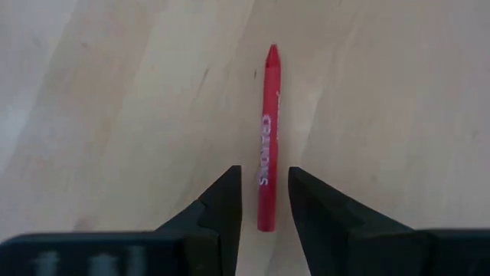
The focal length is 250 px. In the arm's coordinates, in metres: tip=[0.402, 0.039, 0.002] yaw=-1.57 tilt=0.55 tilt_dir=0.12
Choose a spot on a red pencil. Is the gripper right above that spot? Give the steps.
Red pencil: at (268, 177)
Spot straight below the gripper: (268, 178)
Gap right in the image: about 0.000 m
Gap up in the image: about 0.000 m
Image right, in the arm's axes = (cos(yaw), sin(yaw)) = (cos(-1.57), sin(-1.57)) = (0.001, -1.000)
Image up, in the arm's axes = (-sin(yaw), cos(yaw)) = (1.000, 0.001)
Move = gap right * image right + gap up * image up = 0.000 * (0.001, -1.000) + 0.000 * (1.000, 0.001) = (0.000, 0.000) m
New position = tip + move = (0.402, 0.039) + (0.000, 0.000) = (0.402, 0.039) m
Length of the move = sqrt(0.000^2 + 0.000^2) = 0.000 m
Lined up (within 0.02 m)? 0.000 < 0.02, so yes
